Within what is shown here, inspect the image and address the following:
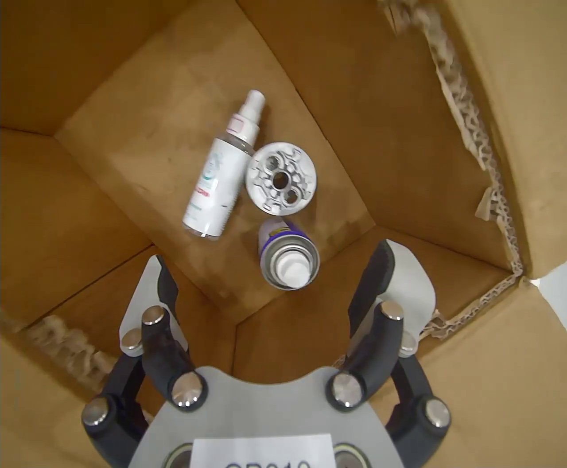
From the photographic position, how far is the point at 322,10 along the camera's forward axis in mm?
120

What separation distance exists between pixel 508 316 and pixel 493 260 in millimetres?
33

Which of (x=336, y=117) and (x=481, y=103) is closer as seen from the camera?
(x=481, y=103)

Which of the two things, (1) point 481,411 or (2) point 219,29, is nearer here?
(1) point 481,411

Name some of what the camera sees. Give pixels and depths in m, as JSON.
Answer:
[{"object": "pale grey disc", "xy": [282, 178], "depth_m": 0.198}, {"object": "white bottle", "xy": [219, 176], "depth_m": 0.213}]

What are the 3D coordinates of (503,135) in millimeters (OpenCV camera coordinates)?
(103, -44, 87)

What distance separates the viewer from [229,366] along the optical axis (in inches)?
8.63

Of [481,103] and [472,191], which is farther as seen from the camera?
[472,191]

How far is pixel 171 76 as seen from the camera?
20.2 cm

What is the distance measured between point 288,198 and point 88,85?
21.4cm

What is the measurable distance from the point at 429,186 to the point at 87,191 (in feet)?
0.967

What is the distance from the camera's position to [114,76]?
0.640 ft

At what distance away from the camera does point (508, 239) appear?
107 mm

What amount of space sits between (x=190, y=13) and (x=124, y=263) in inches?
9.70

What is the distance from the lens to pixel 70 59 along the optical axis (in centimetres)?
15.0

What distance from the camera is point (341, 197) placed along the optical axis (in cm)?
25.2

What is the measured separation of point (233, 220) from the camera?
0.246 m

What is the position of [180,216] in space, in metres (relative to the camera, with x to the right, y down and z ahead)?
(-0.108, -0.016, 0.238)
